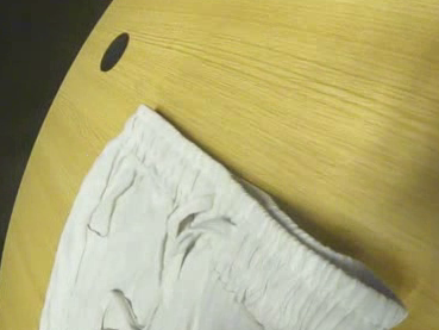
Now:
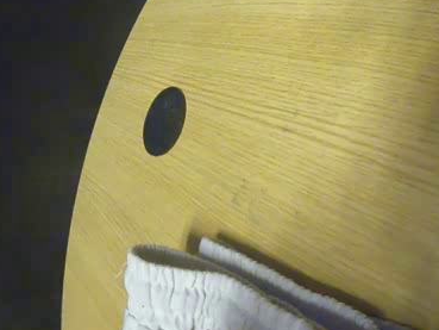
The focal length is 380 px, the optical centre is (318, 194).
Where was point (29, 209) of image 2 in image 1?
[14, 113]
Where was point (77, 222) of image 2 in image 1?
[45, 127]
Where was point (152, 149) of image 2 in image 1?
[104, 69]
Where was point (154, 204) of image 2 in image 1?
[95, 100]
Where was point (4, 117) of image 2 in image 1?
[15, 45]
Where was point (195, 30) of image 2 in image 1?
[147, 0]
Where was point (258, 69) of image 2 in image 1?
[169, 19]
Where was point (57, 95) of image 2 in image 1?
[54, 37]
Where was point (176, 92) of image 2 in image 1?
[126, 35]
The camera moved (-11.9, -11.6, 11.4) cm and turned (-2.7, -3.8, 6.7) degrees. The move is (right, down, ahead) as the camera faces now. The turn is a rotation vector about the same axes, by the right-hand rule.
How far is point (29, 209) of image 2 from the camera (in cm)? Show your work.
In image 1: (14, 113)
Lens distortion: too large to triangulate
Depth by eye ≈ 30.8 cm
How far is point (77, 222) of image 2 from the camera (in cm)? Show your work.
In image 1: (45, 127)
Lens distortion: too large to triangulate
Depth by eye ≈ 33.6 cm
